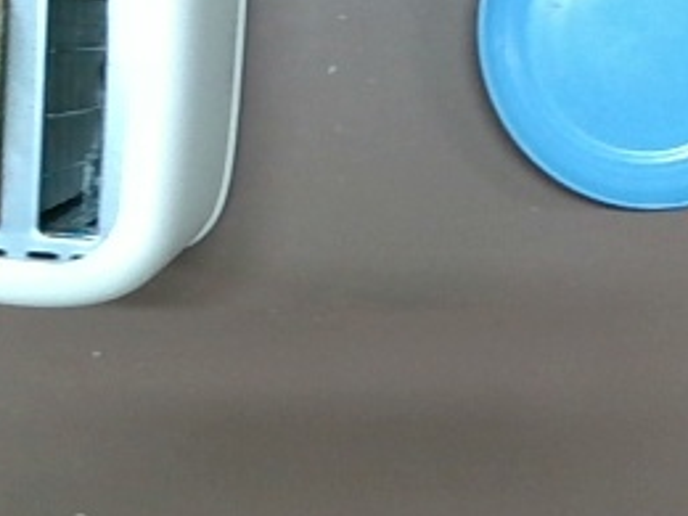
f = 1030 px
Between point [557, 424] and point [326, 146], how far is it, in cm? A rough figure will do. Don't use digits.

Twenty-one centimetres.

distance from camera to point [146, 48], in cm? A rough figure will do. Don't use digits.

Forty-one centimetres.

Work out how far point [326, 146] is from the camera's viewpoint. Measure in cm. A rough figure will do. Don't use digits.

Fifty-eight centimetres.

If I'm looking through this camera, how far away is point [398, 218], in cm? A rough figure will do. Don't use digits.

Fifty-nine centimetres.

